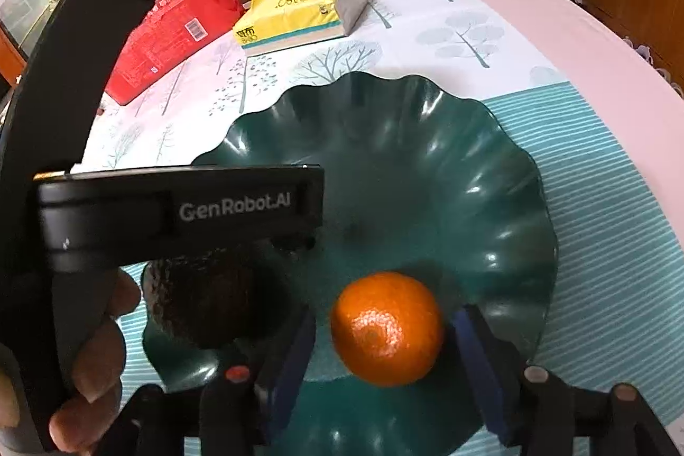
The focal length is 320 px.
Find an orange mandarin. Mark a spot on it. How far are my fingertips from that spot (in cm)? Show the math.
Where the fingertips would meet: pixel (388, 316), depth ~ 12.9 cm
Orange mandarin: pixel (387, 327), depth ~ 11.0 cm
Ahead = object depth - fingertip depth = 11.0 - 12.9 = -1.9 cm
Right of the fingertips ~ 0.0 cm
Down from the fingertips ~ -0.1 cm
Distance = sqrt(ahead**2 + right**2 + down**2) = sqrt((-1.9)**2 + 0.0**2 + (-0.1)**2) = 1.9 cm
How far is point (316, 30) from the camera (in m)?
0.284
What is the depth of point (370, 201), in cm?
18.0
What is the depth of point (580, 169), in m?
0.166
